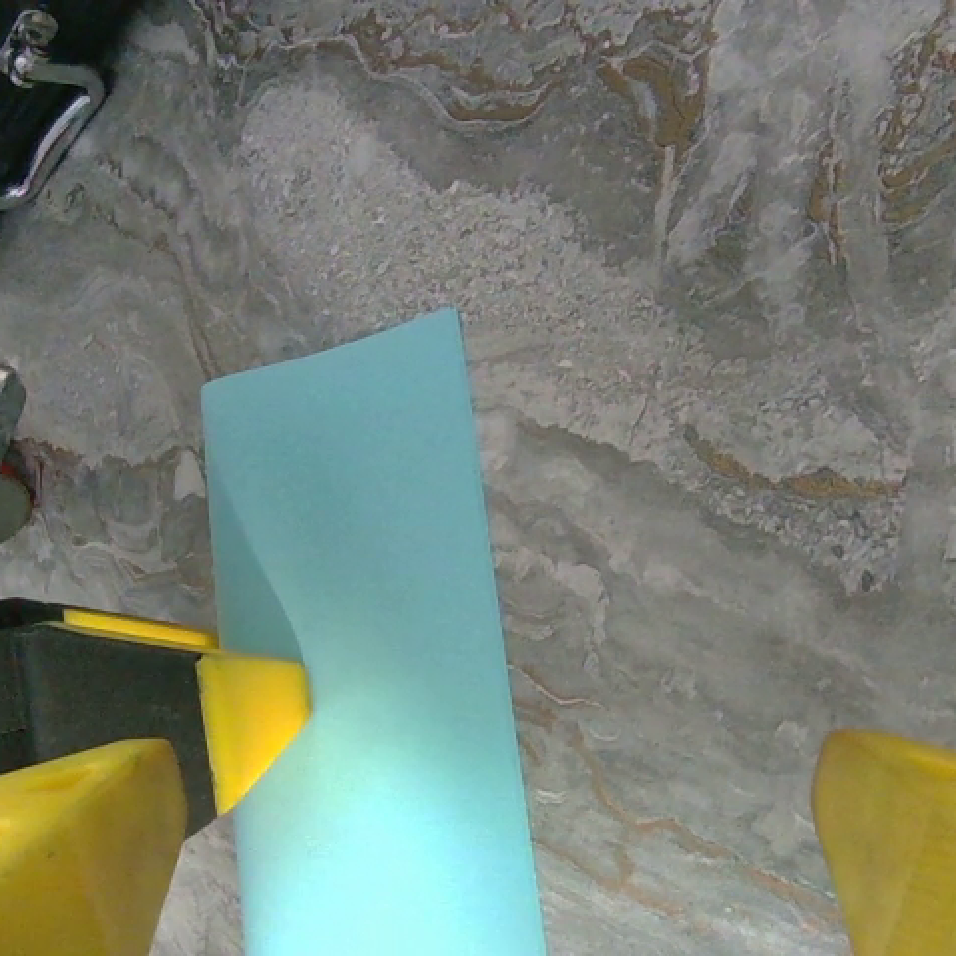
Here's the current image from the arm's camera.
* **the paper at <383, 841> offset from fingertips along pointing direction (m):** 0.07
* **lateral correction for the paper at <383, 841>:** left
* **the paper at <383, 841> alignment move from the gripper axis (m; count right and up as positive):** -0.03, -0.10
